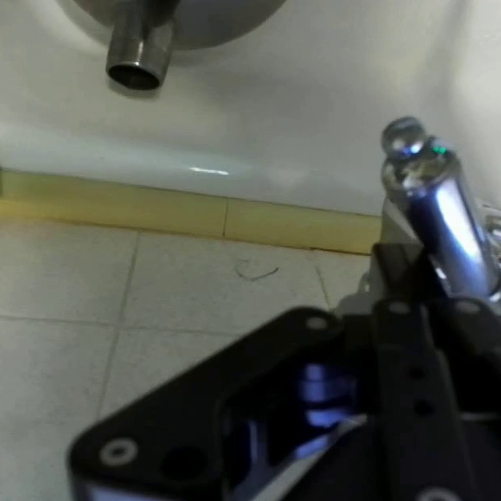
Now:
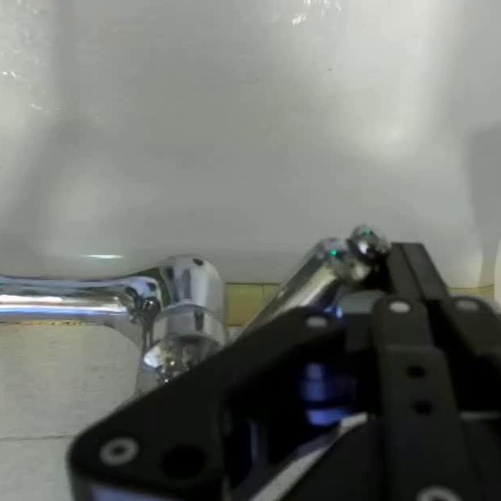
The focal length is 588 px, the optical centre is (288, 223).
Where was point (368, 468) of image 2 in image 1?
on the gripper
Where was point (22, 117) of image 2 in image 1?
[409, 85]
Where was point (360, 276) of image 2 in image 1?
moved
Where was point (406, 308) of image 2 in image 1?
on the gripper
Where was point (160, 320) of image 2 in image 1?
out of view
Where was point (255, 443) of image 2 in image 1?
on the gripper
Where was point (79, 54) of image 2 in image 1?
[472, 31]
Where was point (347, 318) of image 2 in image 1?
on the gripper
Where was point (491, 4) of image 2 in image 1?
out of view
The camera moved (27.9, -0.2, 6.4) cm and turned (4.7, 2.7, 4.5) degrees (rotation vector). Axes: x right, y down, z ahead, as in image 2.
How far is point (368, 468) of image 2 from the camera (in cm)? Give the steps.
In image 1: it moves with the camera, so can't triangulate
Depth ≈ 8.4 cm
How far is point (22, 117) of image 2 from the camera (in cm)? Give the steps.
In image 1: (409, 85)
Lens distortion: small
With the camera's turn undone = (409, 85) rotated by (-4.7, -2.7, -4.5) degrees = (370, 128)
Shift in x = 370 - 22 = 348 px
Pixels from centre = 370 - 288 = 82 px
Depth = (focal length · move right - pixels from centre · move ahead) / shift = (588 · 27.9 - 82 · 6.4) / 348 = (16405.2 - 524.8) / 348 = 15880.4 / 348 = 45.6 cm
